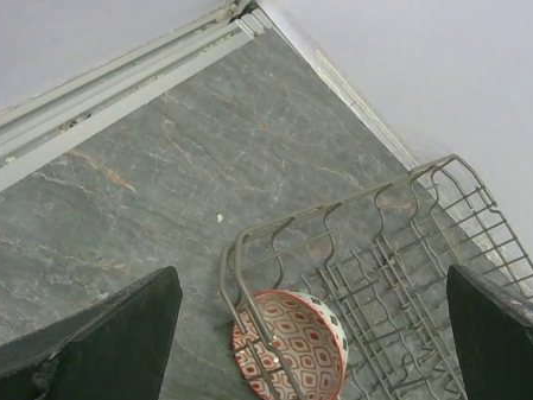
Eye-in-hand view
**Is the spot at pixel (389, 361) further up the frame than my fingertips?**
no

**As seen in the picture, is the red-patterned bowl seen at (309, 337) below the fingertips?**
yes

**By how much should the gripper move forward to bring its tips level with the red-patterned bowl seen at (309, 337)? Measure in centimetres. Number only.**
9.4

